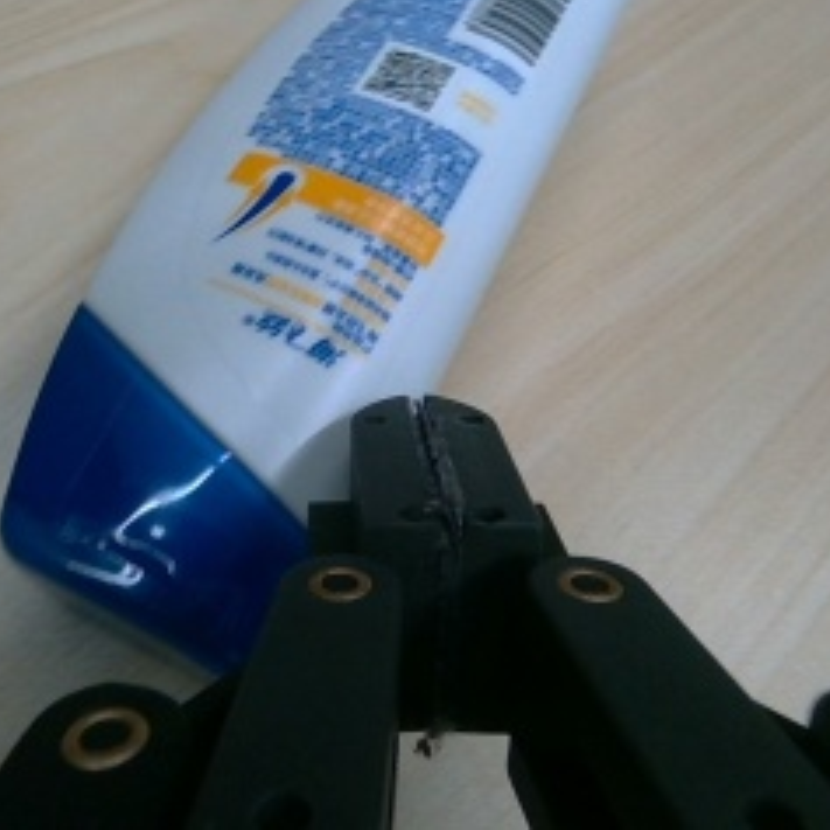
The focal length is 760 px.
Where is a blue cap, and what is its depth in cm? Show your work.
Location: (141, 520)
Opposite edges: (97, 602), (197, 421)
Size in the image = sqrt((197 - 97)^2 + (602 - 421)^2) = 207 px
True size ≈ 3.0 cm
Depth = focal length * true size / size in the image = 760 * 3.0 / 207 = 11.0 cm
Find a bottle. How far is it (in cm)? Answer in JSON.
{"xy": [281, 302], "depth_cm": 12.0}
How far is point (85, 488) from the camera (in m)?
0.112
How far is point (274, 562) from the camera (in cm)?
9.2
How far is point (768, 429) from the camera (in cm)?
15.9
